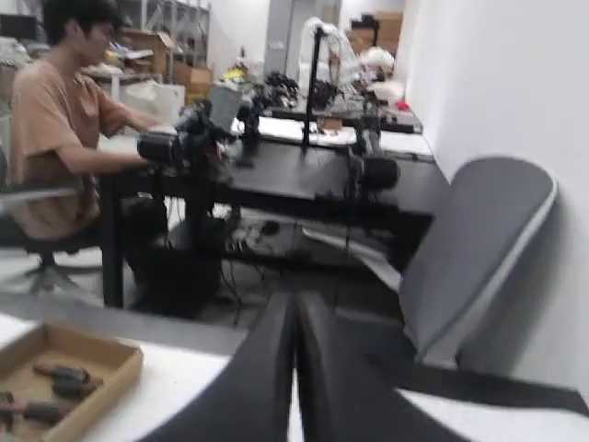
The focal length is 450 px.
Could you check if the box at (110, 378) is closer to the camera than 0.4 metres? Reply YES or NO.

NO

If I'm looking through this camera, how far away is the surface at (284, 202)?

1.36 metres

For my depth test, please say which of the surface at (458, 205) and the surface at (162, 213) is the farther object.

The surface at (162, 213)

Tell which is farther away: the surface at (514, 425) or the surface at (98, 172).

The surface at (98, 172)

Please report the distance between the lens and the surface at (224, 278).

2.24 metres

Looking at this photo, what's the depth of the surface at (317, 187)?

1.45 metres

